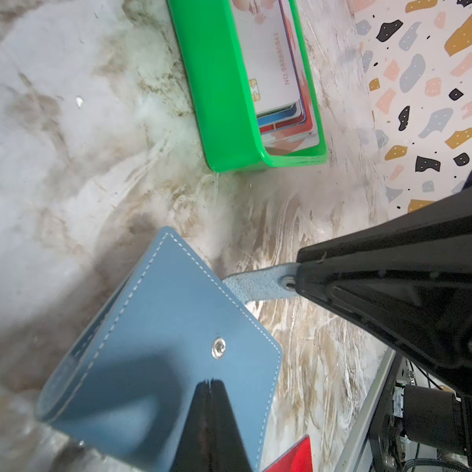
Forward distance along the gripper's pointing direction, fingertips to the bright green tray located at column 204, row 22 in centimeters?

Around 9.6 cm

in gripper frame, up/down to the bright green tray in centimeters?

12.0 cm up

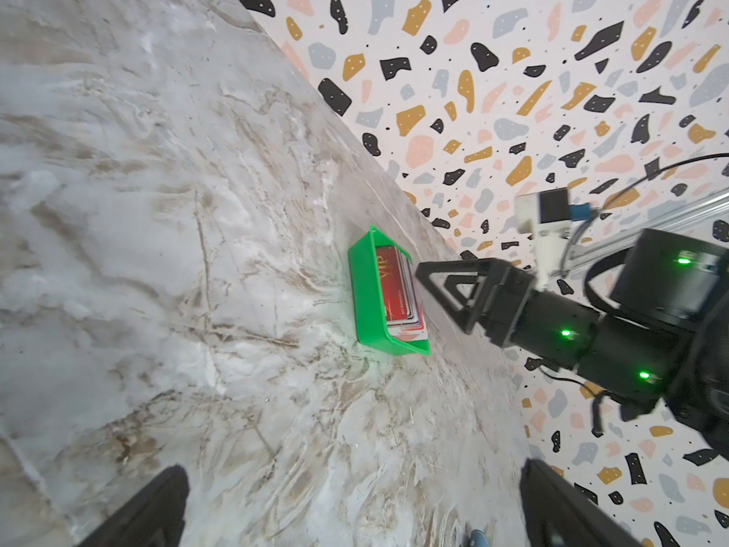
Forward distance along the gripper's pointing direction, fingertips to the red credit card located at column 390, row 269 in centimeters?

Around 29.7 cm

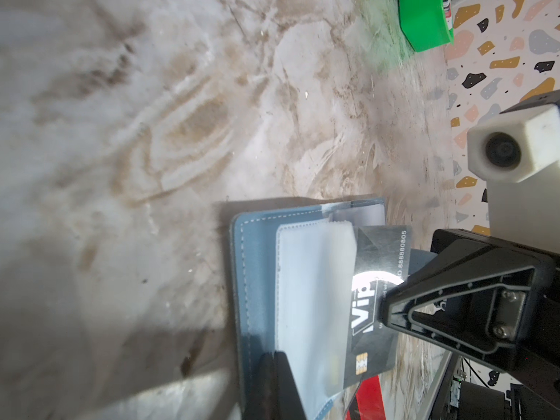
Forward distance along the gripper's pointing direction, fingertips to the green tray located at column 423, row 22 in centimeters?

Around 27.7 cm

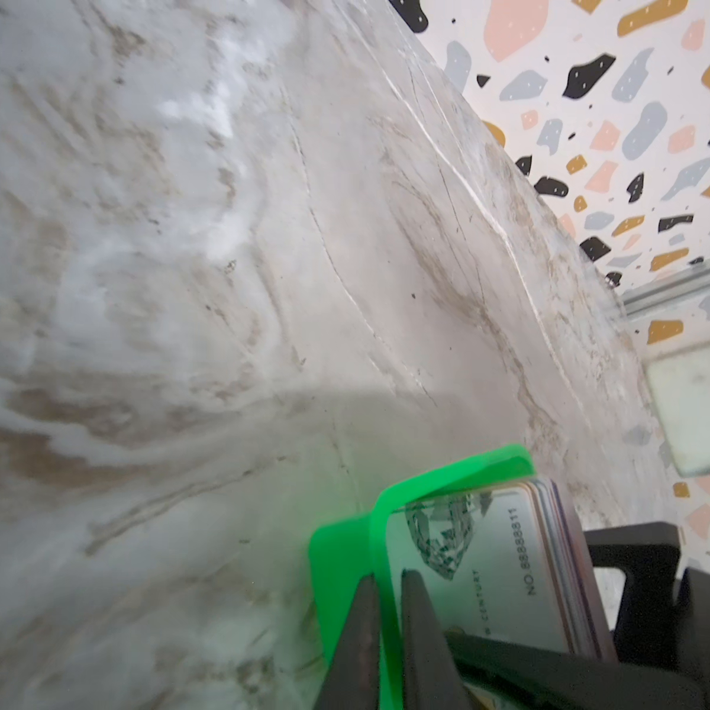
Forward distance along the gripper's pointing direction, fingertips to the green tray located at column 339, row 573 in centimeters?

Around 1.3 cm

